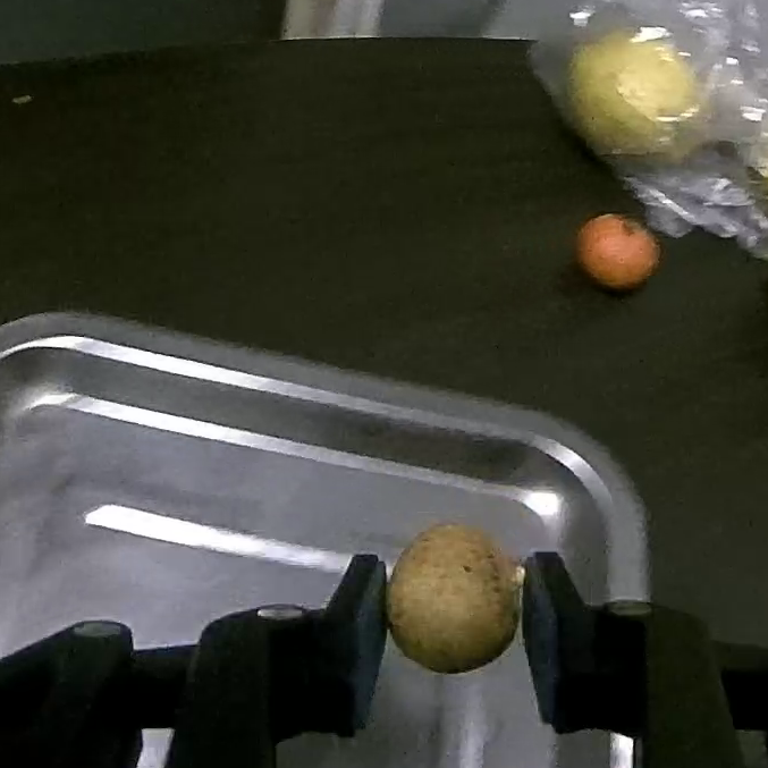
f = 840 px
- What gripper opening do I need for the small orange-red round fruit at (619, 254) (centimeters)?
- It's about 3.0 cm across.
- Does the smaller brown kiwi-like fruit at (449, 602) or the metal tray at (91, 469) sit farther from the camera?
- The metal tray.
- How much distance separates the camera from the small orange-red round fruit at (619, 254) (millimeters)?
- Somewhere near 304 mm.
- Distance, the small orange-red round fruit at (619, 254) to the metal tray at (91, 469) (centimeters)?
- I get 19.7 cm.
